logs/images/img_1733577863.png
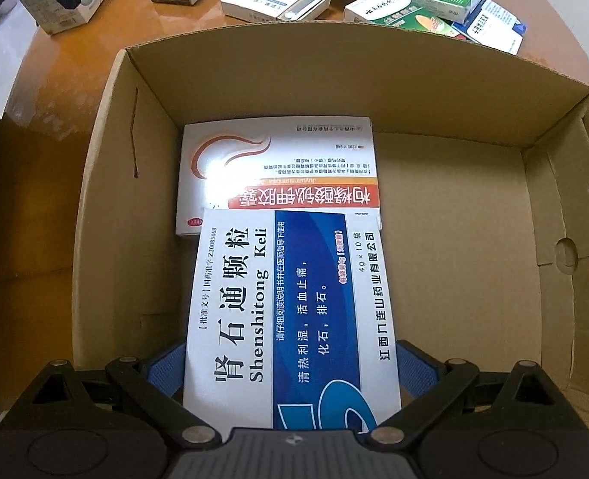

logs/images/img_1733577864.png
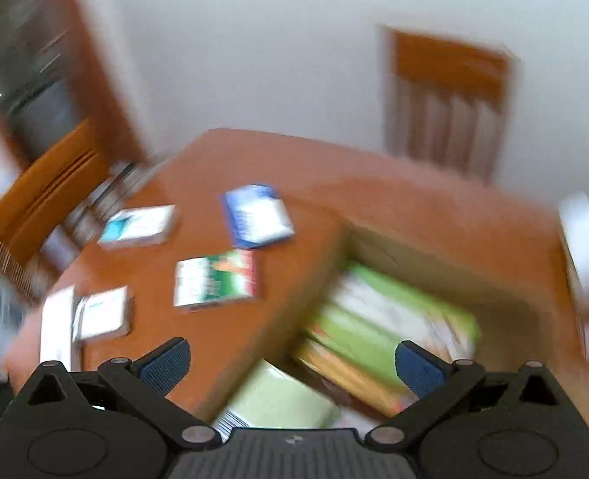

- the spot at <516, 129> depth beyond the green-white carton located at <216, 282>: 42.7 cm
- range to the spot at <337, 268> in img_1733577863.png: 14.5 cm
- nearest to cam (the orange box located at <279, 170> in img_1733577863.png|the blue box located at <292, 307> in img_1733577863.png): the blue box
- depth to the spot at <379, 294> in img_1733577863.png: 13.8 cm
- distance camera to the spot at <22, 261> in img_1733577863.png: 22.6 cm
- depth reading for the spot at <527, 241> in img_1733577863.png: 20.4 cm
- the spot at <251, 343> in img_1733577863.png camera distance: 12.6 cm
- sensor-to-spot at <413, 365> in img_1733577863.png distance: 10.4 cm
